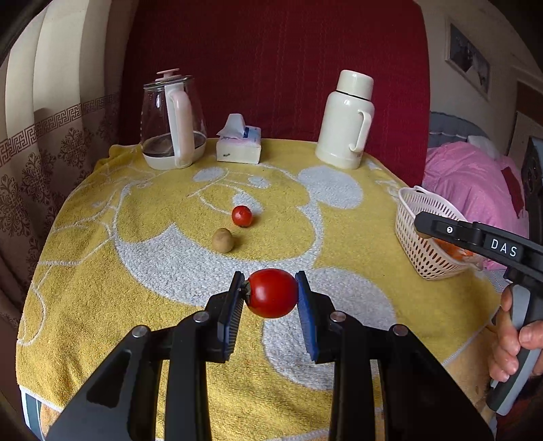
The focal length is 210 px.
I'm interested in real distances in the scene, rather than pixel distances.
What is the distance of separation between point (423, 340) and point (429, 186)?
4.535 feet

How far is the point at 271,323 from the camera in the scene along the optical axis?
18.5 cm

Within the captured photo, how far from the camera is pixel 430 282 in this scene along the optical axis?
23.1 centimetres

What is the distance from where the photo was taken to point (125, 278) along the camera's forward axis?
19.3 cm

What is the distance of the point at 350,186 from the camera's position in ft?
1.319

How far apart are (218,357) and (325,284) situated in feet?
0.594

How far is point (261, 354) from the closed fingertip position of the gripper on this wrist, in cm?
8.4

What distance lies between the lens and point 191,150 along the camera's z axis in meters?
0.341

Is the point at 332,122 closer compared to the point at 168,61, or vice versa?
the point at 332,122

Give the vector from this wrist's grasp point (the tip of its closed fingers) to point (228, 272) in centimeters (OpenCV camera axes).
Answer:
(-4.4, 1.9, 9.4)

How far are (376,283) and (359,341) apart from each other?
7.88 inches

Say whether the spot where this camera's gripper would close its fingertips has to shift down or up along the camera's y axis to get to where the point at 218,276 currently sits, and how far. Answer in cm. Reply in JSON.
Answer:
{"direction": "down", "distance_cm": 2.2}

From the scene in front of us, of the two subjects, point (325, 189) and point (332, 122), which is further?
point (332, 122)

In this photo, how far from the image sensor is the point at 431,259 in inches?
8.00

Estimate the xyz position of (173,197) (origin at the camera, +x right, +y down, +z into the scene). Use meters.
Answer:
(-0.153, -0.042, 0.308)

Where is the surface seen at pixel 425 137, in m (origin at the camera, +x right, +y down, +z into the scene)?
(0.983, -0.546, 0.963)

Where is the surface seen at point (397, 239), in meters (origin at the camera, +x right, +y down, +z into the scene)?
(0.211, 0.026, 0.296)

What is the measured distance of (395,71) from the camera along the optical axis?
78.1cm

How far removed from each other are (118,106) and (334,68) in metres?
1.066

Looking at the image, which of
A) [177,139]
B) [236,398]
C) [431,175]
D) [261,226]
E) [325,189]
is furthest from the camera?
[431,175]

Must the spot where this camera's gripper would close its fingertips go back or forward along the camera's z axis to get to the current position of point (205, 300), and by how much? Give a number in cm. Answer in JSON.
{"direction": "forward", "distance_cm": 6.4}

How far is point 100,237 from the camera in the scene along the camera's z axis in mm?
223

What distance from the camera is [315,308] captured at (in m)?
0.083

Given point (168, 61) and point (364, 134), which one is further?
point (168, 61)

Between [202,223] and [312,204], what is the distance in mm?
178

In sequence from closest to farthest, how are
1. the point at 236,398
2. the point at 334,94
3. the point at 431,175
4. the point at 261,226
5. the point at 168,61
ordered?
the point at 236,398 < the point at 261,226 < the point at 334,94 < the point at 168,61 < the point at 431,175

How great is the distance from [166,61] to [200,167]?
77.4 cm
